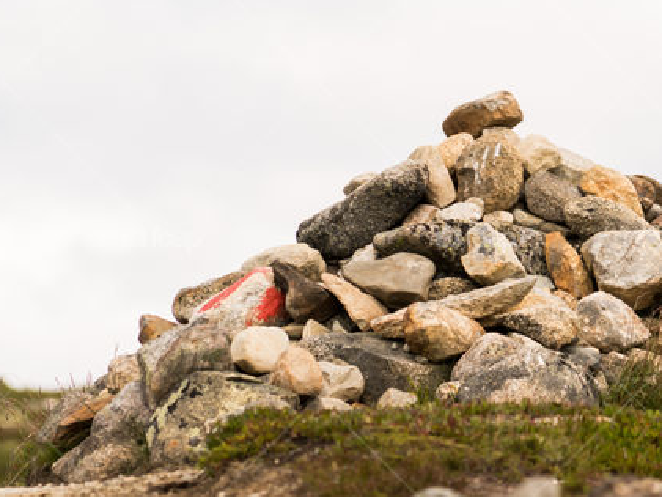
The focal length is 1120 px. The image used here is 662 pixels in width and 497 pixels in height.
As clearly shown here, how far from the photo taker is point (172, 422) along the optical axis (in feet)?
36.9

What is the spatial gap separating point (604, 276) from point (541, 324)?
1.67m

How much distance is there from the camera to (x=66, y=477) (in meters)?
12.6

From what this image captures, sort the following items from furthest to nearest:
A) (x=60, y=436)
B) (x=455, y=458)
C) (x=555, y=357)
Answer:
1. (x=60, y=436)
2. (x=555, y=357)
3. (x=455, y=458)

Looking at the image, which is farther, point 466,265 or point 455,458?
point 466,265

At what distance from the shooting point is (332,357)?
1265 cm

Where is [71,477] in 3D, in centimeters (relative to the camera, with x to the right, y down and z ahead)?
(-274, 243, 1239)

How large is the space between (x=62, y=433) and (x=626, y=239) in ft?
24.1

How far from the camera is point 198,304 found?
15873 mm

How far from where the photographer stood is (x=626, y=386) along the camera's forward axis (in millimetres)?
12055

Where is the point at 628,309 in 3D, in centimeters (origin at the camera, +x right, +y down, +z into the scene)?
(356, 73, 1312)

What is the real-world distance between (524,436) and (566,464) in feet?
1.68

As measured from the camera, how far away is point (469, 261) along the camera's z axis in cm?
1314

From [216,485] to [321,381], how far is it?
2.73 m

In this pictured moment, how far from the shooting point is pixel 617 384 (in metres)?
12.1

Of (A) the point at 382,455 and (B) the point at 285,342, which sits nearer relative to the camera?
(A) the point at 382,455

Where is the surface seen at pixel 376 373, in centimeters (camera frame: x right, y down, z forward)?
(51, 138, 1239)

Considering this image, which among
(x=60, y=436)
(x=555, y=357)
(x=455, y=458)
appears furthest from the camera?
(x=60, y=436)

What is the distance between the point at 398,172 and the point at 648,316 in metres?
3.71

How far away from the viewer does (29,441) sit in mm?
14629

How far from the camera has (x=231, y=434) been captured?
32.2 feet

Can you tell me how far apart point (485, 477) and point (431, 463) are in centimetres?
42

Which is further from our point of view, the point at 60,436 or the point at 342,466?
the point at 60,436
